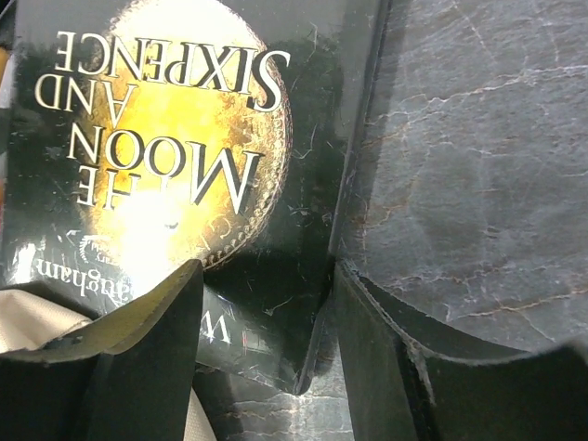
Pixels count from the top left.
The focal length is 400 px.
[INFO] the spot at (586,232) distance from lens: 12.3 cm
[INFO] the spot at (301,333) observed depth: 14.9 cm
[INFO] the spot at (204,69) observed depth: 14.8 cm
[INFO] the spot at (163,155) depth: 15.3 cm
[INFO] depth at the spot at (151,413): 8.3 cm
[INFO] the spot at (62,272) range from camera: 16.8 cm
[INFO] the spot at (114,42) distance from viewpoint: 15.5 cm
